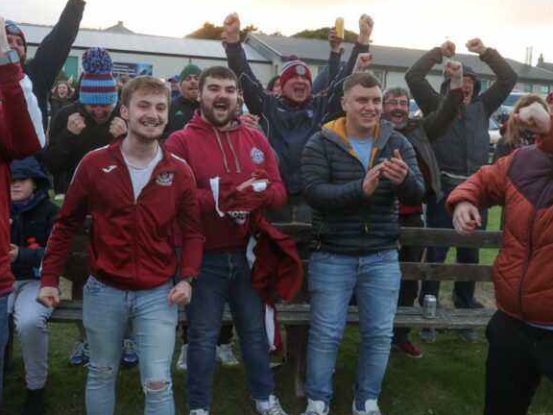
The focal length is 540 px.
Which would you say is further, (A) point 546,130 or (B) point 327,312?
(B) point 327,312

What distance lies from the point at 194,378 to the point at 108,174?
4.74 feet

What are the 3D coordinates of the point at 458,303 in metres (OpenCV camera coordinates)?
(1.79, 0.93, 5.38)

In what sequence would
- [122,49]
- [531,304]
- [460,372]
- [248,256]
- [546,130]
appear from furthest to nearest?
1. [122,49]
2. [460,372]
3. [248,256]
4. [531,304]
5. [546,130]

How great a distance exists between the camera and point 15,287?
3.76 metres

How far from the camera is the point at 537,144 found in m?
2.26

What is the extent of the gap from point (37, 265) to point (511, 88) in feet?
15.4

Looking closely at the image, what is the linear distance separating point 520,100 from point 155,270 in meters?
2.08

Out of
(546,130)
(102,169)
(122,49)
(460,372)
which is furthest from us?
(122,49)

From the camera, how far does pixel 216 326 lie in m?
3.55

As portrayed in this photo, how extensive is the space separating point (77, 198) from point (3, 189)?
2.18 feet

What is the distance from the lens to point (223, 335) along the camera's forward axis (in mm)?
4692

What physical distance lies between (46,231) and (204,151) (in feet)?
4.25

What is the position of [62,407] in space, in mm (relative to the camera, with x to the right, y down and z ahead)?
(-1503, 1406, 3879)

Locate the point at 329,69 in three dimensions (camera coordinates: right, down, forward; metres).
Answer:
(0.54, -1.38, 5.40)

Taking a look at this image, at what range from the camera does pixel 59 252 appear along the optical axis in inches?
124

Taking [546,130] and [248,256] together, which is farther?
[248,256]

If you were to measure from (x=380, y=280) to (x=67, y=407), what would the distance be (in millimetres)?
2365

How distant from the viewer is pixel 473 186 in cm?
280

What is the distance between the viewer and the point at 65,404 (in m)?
3.91

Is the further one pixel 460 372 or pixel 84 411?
pixel 460 372

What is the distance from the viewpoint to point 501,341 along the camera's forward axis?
262 centimetres

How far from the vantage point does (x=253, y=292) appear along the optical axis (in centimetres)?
362
